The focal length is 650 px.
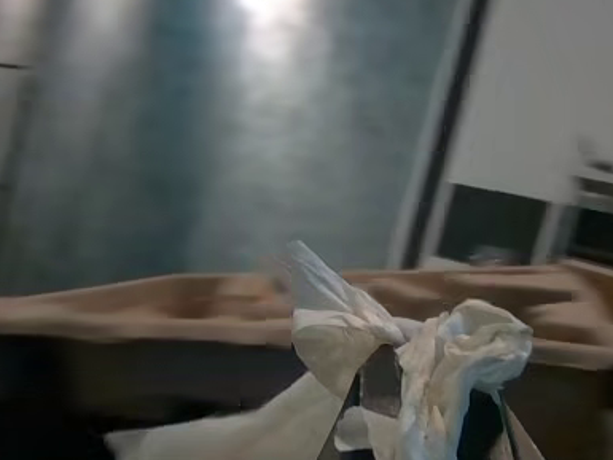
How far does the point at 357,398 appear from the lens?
8.2 centimetres

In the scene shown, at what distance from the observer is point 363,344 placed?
10.2 centimetres

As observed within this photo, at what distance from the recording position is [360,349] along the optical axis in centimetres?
10.2

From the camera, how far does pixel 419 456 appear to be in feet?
0.234

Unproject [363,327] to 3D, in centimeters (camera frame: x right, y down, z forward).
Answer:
(0.9, 1.6, 10.3)

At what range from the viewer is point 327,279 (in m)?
0.114

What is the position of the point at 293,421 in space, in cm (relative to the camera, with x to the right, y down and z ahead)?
(-0.2, 3.7, 12.4)

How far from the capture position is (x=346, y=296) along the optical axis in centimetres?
11.2

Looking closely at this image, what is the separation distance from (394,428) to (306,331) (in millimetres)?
34

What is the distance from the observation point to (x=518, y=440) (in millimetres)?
74

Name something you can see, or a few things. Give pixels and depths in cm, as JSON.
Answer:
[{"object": "crumpled white tissue", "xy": [406, 376], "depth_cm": 8.3}]

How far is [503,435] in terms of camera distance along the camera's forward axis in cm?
7.4
